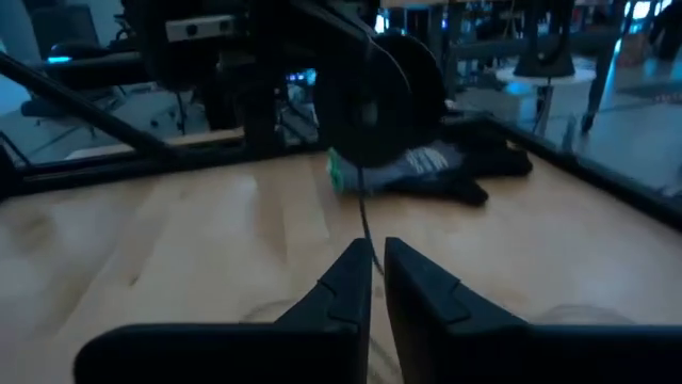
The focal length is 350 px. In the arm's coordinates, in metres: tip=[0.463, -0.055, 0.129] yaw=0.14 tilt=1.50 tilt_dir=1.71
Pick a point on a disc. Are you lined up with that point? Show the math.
Disc: at (389, 91)
Where the gripper would land if lowered straight down: below the picture
Offset right in the picture ≈ 0.017 m
Offset up in the picture ≈ 0.105 m
Picture right, in the arm's axes = (cos(yaw), sin(yaw)) = (cos(0.14), sin(0.14)) = (0.990, 0.140)
Picture up, in the arm's axes = (-sin(yaw), cos(yaw)) = (-0.140, 0.990)
Move = offset right * picture right + offset up * picture up = 0.017 * (0.990, 0.140) + 0.105 * (-0.140, 0.990) = (0.002, 0.106) m
New position = tip + move = (0.463, -0.055) + (0.002, 0.106) = (0.465, 0.051) m
Distance to move = sqrt(0.002^2 + 0.106^2) = 0.106 m
Lined up (within 0.02 m)? 0.106 >= 0.02, so no
